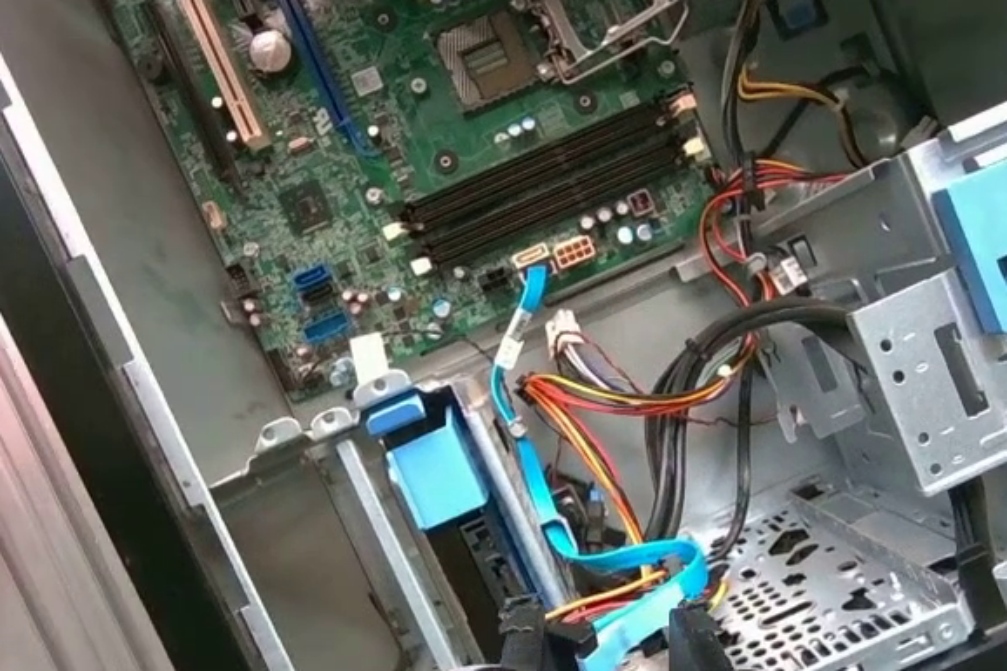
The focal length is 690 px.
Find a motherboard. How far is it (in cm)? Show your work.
Pixel: (401, 131)
Edge pixels: (191, 186), (677, 0)
Apparent size = √((677 - 191)² + (186 - 0)²) = 520 px
Physical size ≈ 25.1 cm
Distance from the camera = focal length · physical size / apparent size = 690 · 25.1 / 520 = 33.3 cm
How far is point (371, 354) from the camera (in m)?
0.294
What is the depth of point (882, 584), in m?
0.252
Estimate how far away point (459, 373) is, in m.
0.357
